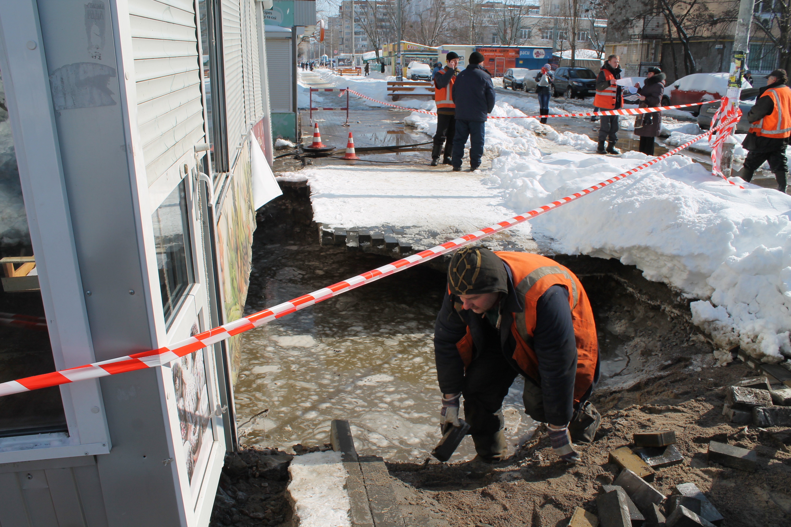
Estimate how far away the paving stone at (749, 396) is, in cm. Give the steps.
Endpoints: (725, 398), (773, 404)
Physical span ≈ 28.9 cm
Apparent span = √((773 − 725)² + (404 − 398)²) = 48 px
Focal length ≈ 530 px
Distance from the camera = focal length × physical span / apparent span = 530 × 28.9 / 48 = 319.1 cm
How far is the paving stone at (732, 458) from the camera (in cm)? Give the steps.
Endpoints: (707, 451), (756, 462)
Physical span ≈ 26.6 cm
Apparent span = √((756 − 707)² + (462 − 451)²) = 50 px
Distance from the camera = focal length × physical span / apparent span = 530 × 26.6 / 50 = 282.0 cm
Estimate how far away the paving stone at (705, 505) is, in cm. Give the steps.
Endpoints: (677, 484), (721, 522)
Physical span ≈ 26.4 cm
Apparent span = √((721 − 677)² + (522 − 484)²) = 58 px
Distance from the camera = focal length × physical span / apparent span = 530 × 26.4 / 58 = 241.2 cm
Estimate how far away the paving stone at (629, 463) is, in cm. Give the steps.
Endpoints: (610, 451), (652, 480)
Physical span ≈ 28.0 cm
Apparent span = √((652 − 610)² + (480 − 451)²) = 51 px
Distance from the camera = focal length × physical span / apparent span = 530 × 28.0 / 51 = 291.0 cm
